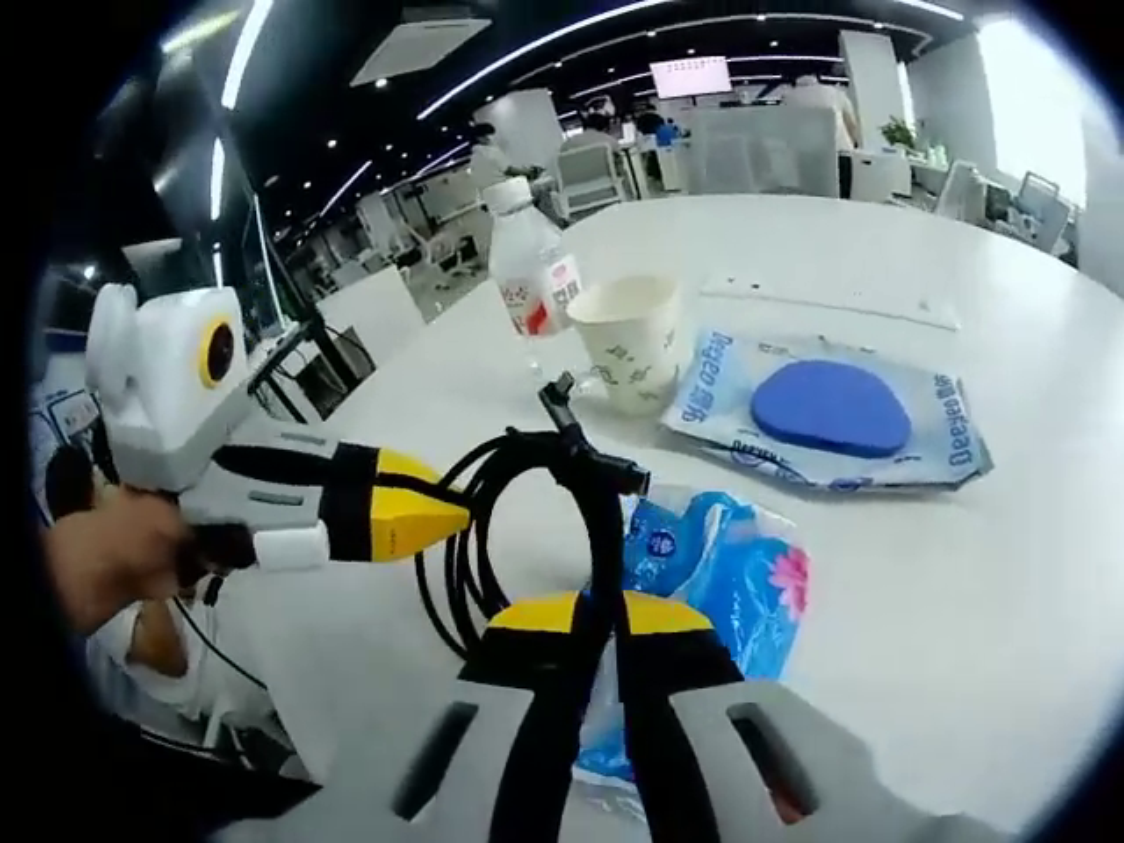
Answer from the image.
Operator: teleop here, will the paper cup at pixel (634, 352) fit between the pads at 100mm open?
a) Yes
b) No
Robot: a)
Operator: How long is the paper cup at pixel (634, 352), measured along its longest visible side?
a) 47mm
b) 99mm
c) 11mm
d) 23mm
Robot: b)
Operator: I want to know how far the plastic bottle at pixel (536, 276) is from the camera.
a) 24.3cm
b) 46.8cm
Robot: a)
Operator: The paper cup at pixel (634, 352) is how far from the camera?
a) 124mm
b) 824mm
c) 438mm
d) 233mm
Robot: d)
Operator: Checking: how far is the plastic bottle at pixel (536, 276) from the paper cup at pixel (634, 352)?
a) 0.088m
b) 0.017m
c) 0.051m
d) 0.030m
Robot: a)
